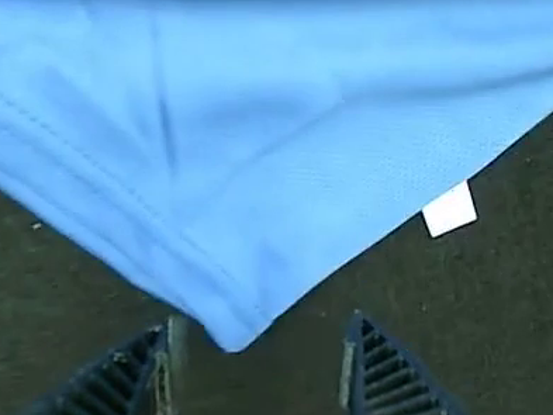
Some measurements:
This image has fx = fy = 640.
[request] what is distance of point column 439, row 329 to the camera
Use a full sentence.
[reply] Looking through the camera, point column 439, row 329 is about 208 mm away.
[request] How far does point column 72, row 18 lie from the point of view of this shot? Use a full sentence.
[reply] The estimated depth of point column 72, row 18 from the camera is 162 mm.
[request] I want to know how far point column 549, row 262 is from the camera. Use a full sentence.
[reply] From where the picture was taken, point column 549, row 262 is about 201 mm away.
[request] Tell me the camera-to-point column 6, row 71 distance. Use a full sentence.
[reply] Point column 6, row 71 sits 160 mm from the camera.
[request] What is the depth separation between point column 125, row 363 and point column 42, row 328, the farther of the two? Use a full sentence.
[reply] Relative to the camera, point column 42, row 328 is deeper than point column 125, row 363 by 76 mm.
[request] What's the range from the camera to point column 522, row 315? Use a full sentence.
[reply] In camera coordinates, point column 522, row 315 has a depth of 209 mm.
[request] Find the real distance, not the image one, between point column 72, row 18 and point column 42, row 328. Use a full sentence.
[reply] The actual distance between point column 72, row 18 and point column 42, row 328 is close to 91 mm.
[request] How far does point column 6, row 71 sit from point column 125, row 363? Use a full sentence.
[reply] Going straight from point column 125, row 363 to point column 6, row 71 covers 88 mm.
